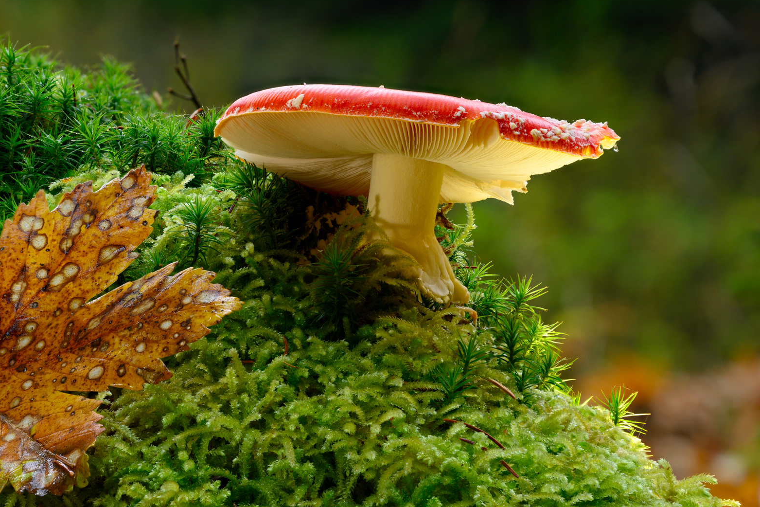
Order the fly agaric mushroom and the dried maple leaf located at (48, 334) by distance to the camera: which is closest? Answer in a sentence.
When the fly agaric mushroom and the dried maple leaf located at (48, 334) are compared by distance to the camera, the closer is the dried maple leaf.
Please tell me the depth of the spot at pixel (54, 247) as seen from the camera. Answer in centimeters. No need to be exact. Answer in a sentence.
Seen from the camera, the spot at pixel (54, 247) lies at a depth of 17 centimetres.
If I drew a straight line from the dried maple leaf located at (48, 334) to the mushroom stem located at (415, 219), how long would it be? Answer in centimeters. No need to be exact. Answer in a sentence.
The Euclidean distance from the dried maple leaf located at (48, 334) to the mushroom stem located at (415, 219) measures 13 centimetres.
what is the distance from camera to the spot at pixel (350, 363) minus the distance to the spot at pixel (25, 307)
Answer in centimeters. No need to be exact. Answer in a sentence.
Measured from the camera, the spot at pixel (350, 363) sits behind the spot at pixel (25, 307) by 3 centimetres.
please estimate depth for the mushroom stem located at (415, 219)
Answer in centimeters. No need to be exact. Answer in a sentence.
In this image, the depth of the mushroom stem located at (415, 219) is roughly 23 centimetres.
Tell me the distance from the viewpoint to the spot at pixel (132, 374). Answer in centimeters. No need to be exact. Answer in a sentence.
Judging by eye, the spot at pixel (132, 374) is 17 centimetres from the camera.
